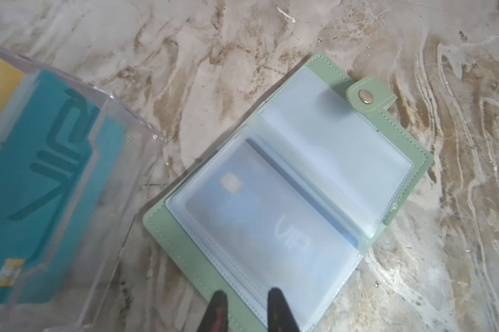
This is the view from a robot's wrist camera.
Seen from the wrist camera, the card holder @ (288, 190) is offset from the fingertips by 0.026 meters right.
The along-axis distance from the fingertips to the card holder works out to 0.071 meters.
